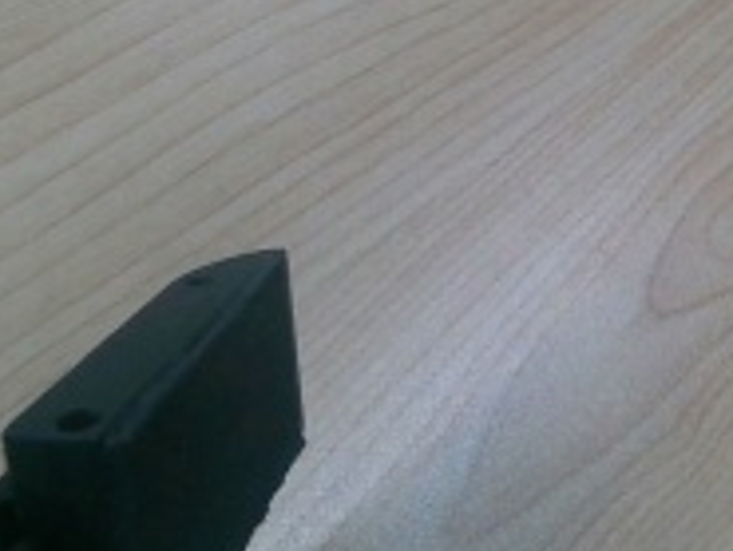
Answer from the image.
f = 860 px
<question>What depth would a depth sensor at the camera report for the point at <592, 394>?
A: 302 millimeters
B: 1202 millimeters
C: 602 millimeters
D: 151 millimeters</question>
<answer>D: 151 millimeters</answer>
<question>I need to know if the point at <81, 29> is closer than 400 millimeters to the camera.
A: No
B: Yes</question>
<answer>B: Yes</answer>
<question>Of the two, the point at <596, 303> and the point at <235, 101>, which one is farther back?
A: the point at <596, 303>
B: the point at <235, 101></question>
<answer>B: the point at <235, 101></answer>
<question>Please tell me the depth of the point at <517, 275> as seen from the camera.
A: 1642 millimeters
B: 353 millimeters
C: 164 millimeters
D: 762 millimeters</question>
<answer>C: 164 millimeters</answer>
